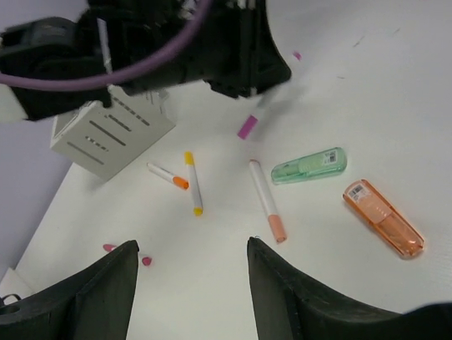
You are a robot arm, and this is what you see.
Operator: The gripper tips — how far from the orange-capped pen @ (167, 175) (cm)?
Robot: 38.6
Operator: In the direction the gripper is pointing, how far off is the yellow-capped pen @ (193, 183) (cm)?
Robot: 24.9
